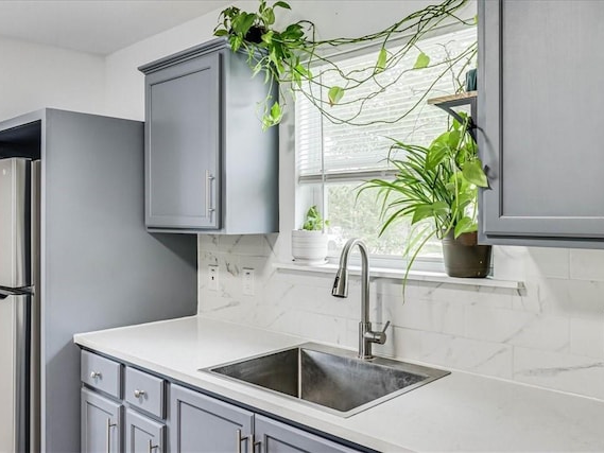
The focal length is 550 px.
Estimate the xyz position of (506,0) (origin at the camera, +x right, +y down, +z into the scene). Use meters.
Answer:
(0.51, -0.57, 1.38)

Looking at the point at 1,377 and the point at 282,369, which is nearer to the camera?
the point at 282,369

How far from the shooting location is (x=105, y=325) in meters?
2.57

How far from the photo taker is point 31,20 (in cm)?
297

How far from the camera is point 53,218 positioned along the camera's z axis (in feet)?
7.88

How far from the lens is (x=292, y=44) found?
2278mm

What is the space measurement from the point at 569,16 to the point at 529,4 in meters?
0.11

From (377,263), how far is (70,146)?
1432 mm

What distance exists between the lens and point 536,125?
1.33 meters

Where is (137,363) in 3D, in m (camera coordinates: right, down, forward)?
(-0.61, 0.51, 2.06)

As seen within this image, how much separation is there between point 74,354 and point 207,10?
5.87 feet

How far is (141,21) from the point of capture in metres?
3.00

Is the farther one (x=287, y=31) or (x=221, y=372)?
(x=287, y=31)

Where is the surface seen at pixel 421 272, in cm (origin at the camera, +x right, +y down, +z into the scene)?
(43, 16, 199)

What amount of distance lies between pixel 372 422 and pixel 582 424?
1.73ft

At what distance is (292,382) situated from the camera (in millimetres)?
2151

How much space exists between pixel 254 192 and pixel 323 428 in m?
1.22

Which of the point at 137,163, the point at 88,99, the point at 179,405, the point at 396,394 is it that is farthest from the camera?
the point at 88,99

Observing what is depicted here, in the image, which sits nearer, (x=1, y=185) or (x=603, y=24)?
(x=603, y=24)

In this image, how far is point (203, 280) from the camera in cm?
290

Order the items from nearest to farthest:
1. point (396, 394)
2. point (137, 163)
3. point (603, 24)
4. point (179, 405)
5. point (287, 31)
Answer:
point (603, 24), point (396, 394), point (179, 405), point (287, 31), point (137, 163)

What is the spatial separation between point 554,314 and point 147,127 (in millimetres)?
1944

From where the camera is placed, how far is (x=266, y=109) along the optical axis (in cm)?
245
